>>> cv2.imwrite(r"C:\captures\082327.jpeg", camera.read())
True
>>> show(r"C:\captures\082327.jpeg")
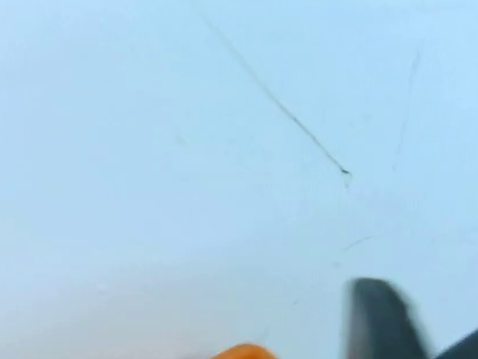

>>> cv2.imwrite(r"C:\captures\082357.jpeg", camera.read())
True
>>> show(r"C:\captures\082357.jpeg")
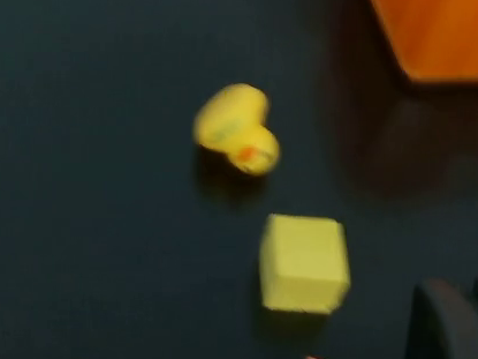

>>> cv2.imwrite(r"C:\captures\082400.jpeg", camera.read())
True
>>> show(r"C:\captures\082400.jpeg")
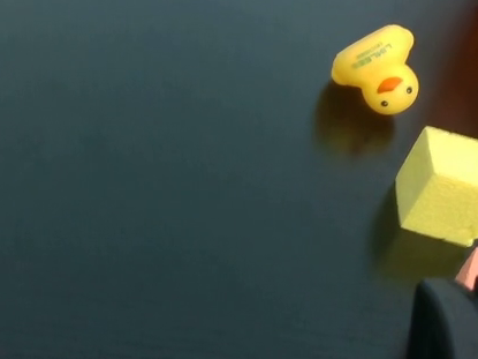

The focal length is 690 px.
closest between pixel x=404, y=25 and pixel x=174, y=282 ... pixel x=174, y=282
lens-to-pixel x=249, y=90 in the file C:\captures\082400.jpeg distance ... 39.4 cm
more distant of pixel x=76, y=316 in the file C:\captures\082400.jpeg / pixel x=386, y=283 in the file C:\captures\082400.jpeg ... pixel x=386, y=283 in the file C:\captures\082400.jpeg
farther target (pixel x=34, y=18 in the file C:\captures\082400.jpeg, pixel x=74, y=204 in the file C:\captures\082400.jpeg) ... pixel x=34, y=18 in the file C:\captures\082400.jpeg
